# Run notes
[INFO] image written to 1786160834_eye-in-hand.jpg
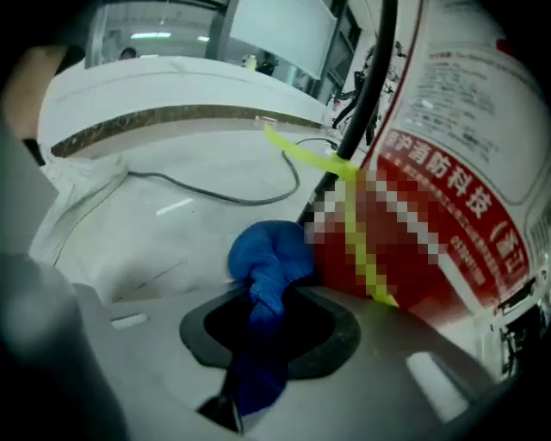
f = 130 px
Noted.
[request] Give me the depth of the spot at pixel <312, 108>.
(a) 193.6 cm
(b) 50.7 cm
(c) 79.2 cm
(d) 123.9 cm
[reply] (d)
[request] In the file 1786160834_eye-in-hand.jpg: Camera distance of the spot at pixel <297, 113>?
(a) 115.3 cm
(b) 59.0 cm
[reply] (a)
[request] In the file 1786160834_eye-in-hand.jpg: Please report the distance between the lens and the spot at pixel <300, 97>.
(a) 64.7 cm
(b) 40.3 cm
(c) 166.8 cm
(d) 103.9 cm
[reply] (d)
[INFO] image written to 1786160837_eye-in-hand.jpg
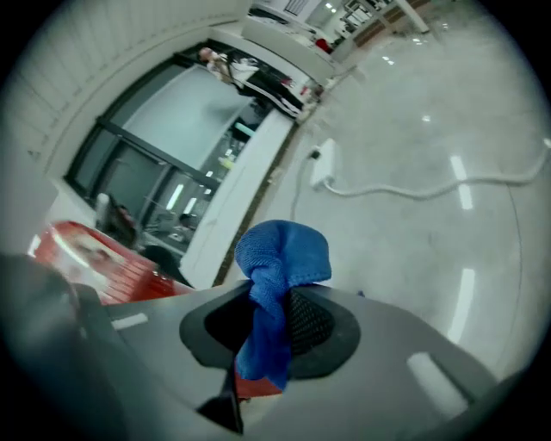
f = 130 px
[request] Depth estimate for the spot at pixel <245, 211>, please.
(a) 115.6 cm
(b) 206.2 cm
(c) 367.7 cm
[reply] (a)
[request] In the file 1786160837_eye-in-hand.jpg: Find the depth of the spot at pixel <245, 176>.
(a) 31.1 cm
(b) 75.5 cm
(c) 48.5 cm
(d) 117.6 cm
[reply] (d)
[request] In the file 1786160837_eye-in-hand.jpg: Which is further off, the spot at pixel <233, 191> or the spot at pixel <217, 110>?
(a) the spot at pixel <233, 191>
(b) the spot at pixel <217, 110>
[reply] (b)
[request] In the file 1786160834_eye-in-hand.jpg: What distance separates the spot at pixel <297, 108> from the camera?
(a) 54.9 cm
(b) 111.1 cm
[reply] (b)
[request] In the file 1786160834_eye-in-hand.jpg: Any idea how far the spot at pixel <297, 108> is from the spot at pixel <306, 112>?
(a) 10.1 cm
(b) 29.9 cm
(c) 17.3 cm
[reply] (c)
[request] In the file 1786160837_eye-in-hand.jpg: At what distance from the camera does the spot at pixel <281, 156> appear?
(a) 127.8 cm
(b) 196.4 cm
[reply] (a)
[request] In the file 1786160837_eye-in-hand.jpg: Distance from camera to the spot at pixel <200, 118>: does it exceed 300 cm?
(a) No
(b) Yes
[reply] (a)
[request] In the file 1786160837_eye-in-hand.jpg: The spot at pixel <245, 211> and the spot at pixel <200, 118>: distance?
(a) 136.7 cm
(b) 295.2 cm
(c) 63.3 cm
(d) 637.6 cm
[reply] (a)
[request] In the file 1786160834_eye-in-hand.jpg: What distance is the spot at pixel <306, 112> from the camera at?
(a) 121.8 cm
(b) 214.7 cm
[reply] (a)
